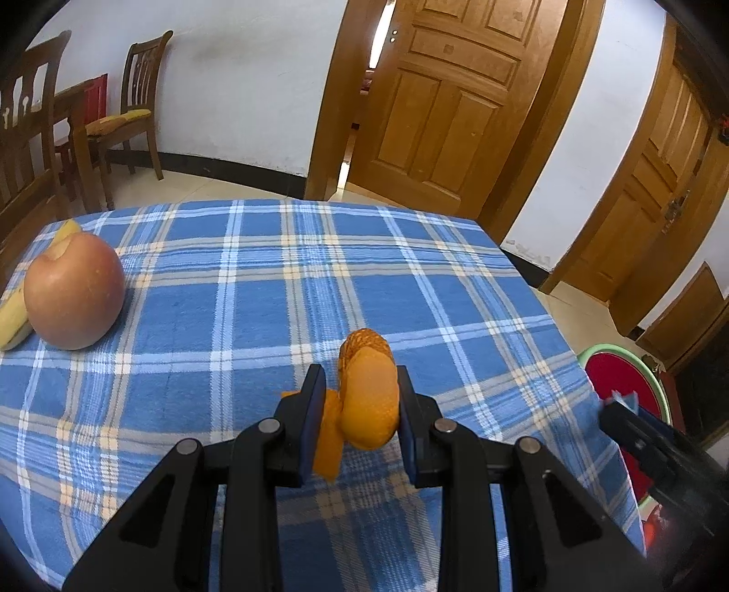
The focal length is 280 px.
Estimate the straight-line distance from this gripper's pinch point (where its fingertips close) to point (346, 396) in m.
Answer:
0.035

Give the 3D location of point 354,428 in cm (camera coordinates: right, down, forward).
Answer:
(-0.2, 4.3, 8.8)

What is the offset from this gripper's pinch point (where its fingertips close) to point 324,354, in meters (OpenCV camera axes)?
(-0.021, -0.004, 0.030)

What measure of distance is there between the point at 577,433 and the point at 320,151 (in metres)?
1.301

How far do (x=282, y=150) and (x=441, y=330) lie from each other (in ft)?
4.251

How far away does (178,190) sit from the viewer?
1.209m

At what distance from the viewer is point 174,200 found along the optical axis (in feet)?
3.762

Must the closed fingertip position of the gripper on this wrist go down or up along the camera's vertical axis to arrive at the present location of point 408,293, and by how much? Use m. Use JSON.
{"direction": "up", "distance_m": 0.041}

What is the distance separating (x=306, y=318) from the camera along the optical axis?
0.571 ft

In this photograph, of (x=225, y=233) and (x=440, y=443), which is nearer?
(x=440, y=443)

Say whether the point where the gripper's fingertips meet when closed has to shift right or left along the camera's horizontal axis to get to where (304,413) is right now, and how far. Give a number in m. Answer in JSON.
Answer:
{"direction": "left", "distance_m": 0.017}

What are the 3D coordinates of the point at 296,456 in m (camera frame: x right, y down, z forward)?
(-0.017, 0.041, 0.065)

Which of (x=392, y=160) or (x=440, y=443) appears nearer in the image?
(x=440, y=443)

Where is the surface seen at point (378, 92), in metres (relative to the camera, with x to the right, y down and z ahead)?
(0.093, -1.091, 1.166)

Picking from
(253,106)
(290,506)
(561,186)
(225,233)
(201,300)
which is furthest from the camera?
(253,106)

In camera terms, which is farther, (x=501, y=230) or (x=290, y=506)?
(x=501, y=230)

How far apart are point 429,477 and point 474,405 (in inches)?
4.36

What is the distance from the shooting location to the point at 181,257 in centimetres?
18.0

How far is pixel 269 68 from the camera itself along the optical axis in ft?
2.852

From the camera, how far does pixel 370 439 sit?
0.087 meters

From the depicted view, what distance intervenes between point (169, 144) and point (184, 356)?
1765 millimetres

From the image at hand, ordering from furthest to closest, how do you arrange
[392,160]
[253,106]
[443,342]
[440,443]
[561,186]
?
[392,160], [253,106], [561,186], [443,342], [440,443]

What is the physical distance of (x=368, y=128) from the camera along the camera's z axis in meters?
1.319

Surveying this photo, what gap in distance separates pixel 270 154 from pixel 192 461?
56.14 inches

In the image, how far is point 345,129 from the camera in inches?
45.76

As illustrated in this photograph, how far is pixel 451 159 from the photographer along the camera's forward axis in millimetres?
1254

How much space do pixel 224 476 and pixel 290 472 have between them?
0.070 feet
